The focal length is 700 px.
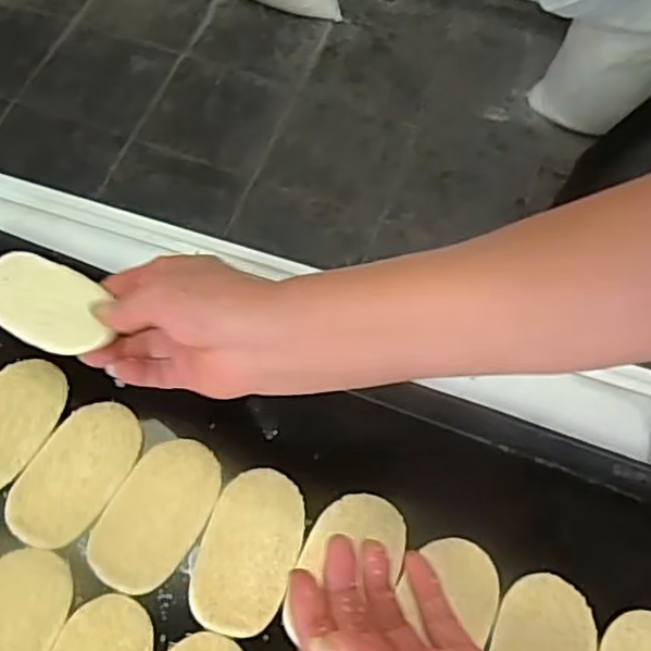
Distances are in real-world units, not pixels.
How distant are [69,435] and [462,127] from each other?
4.906ft

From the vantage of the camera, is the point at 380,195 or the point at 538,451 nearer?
the point at 538,451

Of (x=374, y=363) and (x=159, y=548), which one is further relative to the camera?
(x=159, y=548)

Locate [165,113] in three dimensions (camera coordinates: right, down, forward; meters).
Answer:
(-0.365, -0.477, 1.599)

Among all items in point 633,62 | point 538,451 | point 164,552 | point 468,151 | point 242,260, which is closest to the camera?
point 164,552

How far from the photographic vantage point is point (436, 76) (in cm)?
183.5

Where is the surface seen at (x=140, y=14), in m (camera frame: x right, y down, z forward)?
(-0.462, -0.766, 1.764)

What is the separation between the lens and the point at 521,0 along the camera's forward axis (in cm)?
189.3

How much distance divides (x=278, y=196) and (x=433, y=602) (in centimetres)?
131.3

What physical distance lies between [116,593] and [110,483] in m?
0.07

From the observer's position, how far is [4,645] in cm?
39.4

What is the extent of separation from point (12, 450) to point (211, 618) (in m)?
0.17

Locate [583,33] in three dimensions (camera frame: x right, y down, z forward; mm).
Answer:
(518, -592, 1557)

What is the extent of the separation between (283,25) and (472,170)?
0.63 meters

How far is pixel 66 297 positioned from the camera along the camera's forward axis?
1.495 ft

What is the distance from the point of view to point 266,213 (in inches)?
62.28

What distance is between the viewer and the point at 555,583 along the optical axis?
0.46 m

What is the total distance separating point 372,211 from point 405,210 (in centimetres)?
7.4

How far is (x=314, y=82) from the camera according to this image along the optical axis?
1.75 meters

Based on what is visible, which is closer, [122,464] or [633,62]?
[122,464]

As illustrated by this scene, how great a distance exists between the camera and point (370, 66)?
1.82 meters

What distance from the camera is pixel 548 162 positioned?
5.820ft

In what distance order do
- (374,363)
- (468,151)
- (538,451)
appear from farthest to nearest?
(468,151), (538,451), (374,363)
